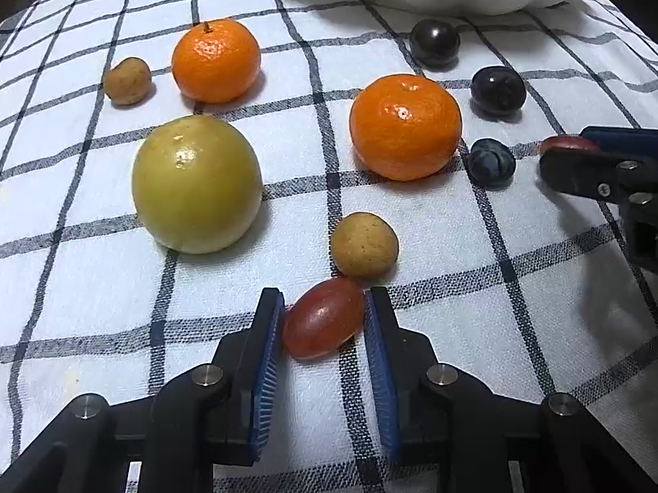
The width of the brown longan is 2.2 cm.
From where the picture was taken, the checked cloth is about 12.0 cm away.
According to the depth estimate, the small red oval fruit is 11.0 cm from the camera.
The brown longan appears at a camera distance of 12.5 cm.
